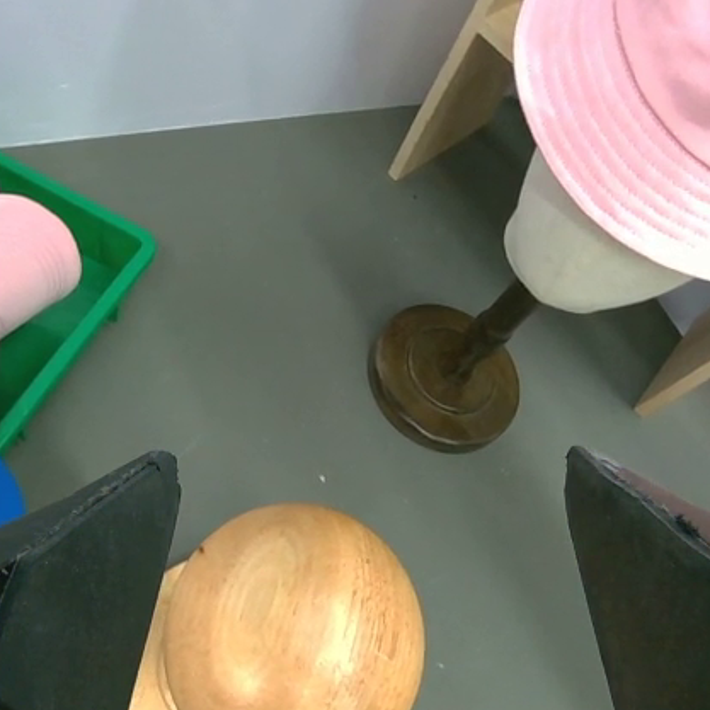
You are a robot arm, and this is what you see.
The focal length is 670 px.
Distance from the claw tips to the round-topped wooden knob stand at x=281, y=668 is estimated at 162 millimetres.
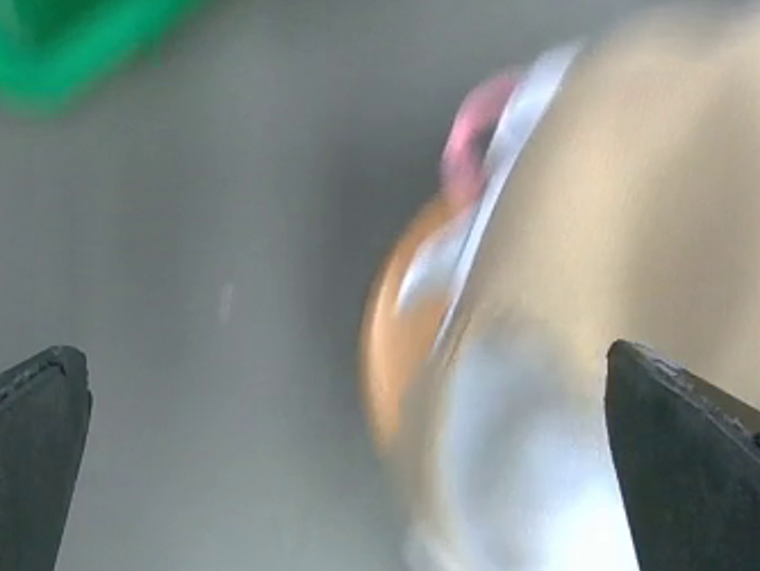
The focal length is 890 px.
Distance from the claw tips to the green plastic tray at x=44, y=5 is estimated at 273 millimetres.
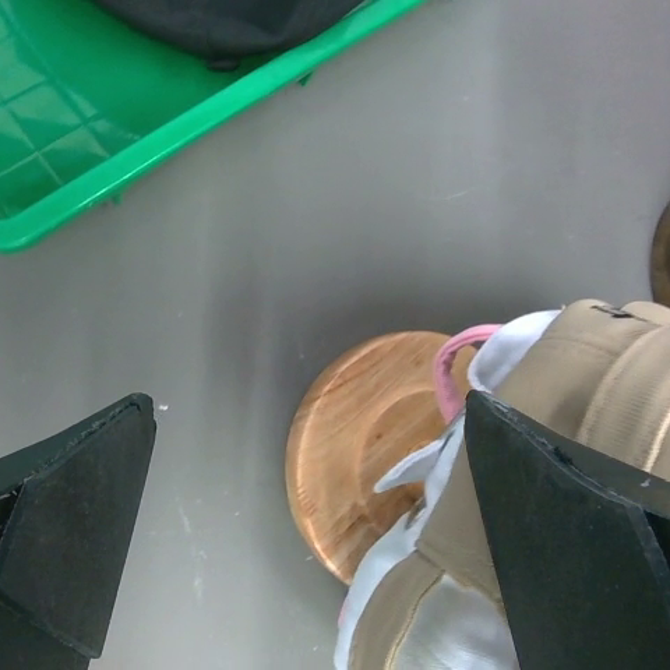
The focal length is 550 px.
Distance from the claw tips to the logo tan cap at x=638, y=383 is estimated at 82 millimetres.
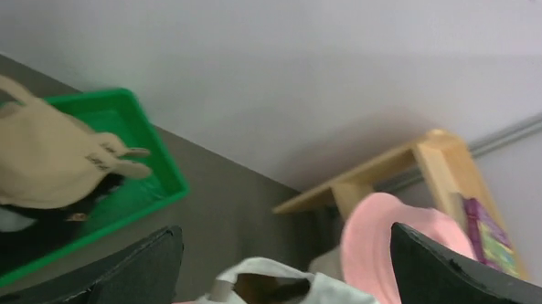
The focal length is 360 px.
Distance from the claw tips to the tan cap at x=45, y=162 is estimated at 418 millimetres.
